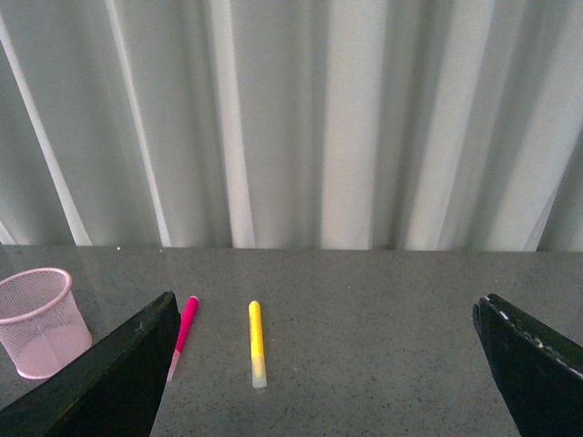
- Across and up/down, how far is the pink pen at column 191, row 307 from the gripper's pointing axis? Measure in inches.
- left 5.8 in, then down 11.2 in
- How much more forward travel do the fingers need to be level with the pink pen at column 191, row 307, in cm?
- 30.1 cm
